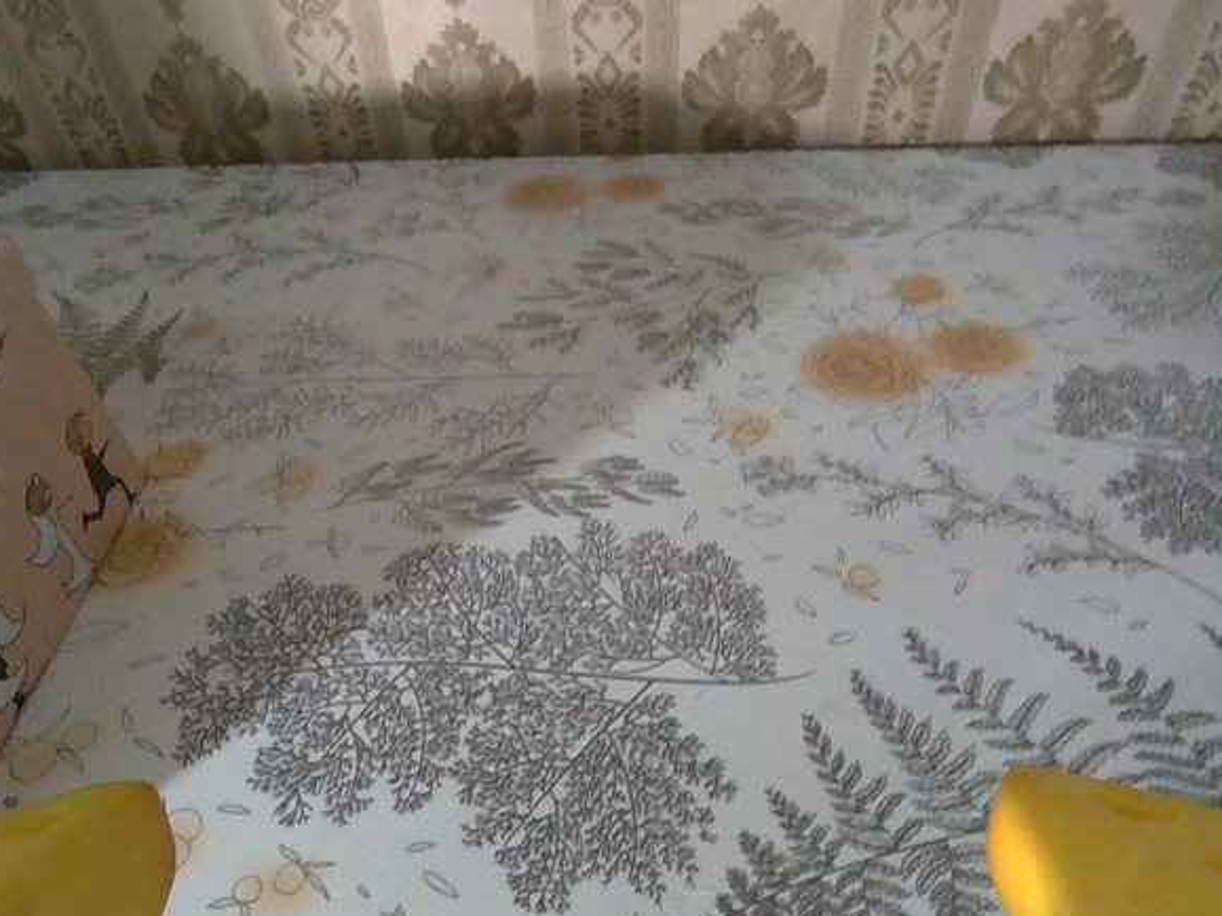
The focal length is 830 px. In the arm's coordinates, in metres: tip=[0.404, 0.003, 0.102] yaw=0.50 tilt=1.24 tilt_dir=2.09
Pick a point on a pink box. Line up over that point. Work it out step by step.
Pink box: at (11, 469)
Going straight down, the gripper lands: below the image
Offset right in the image ≈ -0.144 m
Offset up in the image ≈ 0.113 m
Image right, in the arm's axes = (cos(yaw), sin(yaw)) = (cos(0.50), sin(0.50)) = (0.878, 0.479)
Image up, in the arm's axes = (-sin(yaw), cos(yaw)) = (-0.479, 0.878)
Move = offset right × image right + offset up × image up = -0.144 × (0.878, 0.479) + 0.113 × (-0.479, 0.878) = (-0.181, 0.030) m
Target = tip + move = (0.404, 0.003) + (-0.181, 0.030) = (0.223, 0.033) m
Distance to move = √((-0.181)² + 0.030²) = 0.183 m
Lined up before moving (within 0.02 m)? 0.183 ≥ 0.02, so no
